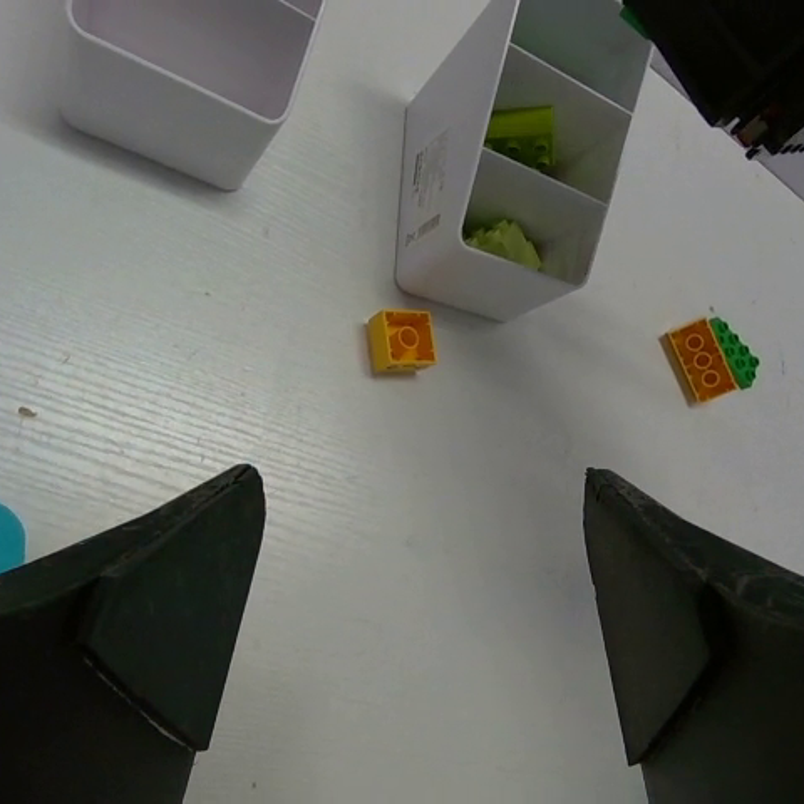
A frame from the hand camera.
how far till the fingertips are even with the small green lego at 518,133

28.2 cm

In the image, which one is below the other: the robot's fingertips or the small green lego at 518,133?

The robot's fingertips

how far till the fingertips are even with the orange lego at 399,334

18.8 cm

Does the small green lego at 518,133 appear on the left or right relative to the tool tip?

Right

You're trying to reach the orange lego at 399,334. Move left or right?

Left

